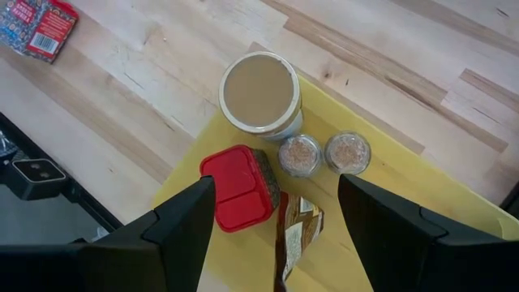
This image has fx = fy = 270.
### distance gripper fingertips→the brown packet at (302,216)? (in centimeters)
13.1cm.

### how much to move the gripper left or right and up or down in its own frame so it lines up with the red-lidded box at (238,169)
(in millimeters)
Left 26mm, then down 38mm.

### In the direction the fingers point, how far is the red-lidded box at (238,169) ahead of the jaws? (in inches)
3.9in.

